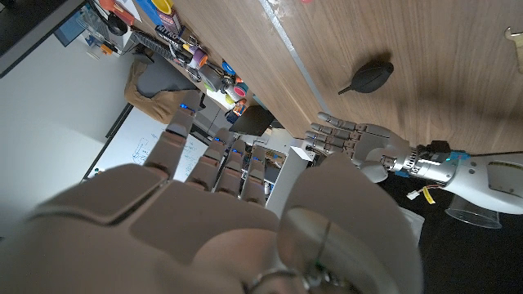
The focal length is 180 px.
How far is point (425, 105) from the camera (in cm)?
39.6
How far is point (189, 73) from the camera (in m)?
1.030
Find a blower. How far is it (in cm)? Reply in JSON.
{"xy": [368, 77], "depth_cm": 35.5}
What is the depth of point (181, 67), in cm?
110.6
